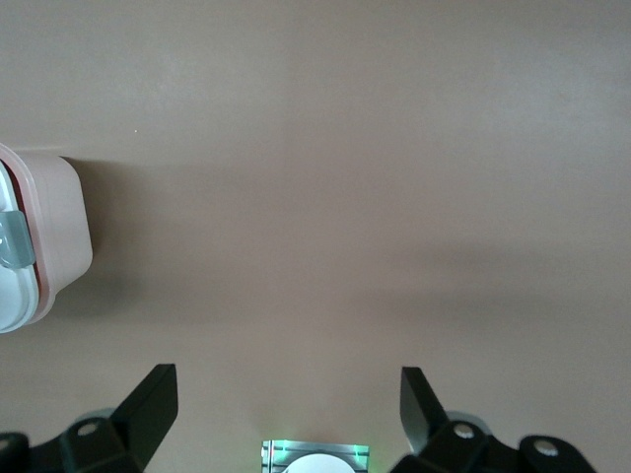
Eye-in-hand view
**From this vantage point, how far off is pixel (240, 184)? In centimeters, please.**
58.0 centimeters

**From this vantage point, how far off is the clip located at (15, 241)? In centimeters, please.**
42.7 centimeters

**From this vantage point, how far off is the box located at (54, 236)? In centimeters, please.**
47.5 centimeters

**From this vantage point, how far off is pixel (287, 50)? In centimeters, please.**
53.7 centimeters

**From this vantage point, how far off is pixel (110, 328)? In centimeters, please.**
63.7 centimeters

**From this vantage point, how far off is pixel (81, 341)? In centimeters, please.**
64.4 centimeters

